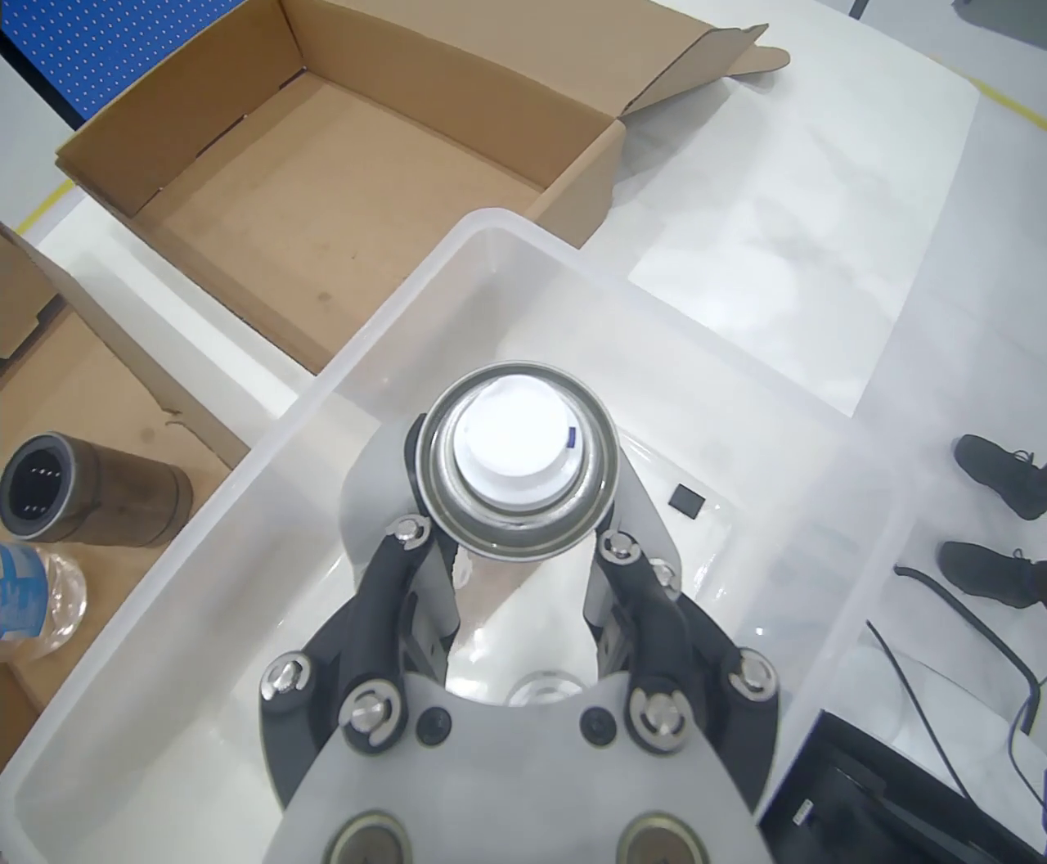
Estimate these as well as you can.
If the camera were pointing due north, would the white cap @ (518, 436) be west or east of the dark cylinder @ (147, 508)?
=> East
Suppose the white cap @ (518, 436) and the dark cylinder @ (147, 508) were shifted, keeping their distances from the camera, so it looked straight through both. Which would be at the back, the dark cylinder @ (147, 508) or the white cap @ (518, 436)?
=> The dark cylinder
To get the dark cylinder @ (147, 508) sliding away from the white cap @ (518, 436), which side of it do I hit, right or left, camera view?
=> Right
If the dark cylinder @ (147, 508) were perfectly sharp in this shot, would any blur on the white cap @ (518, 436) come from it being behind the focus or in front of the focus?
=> In front of the focus
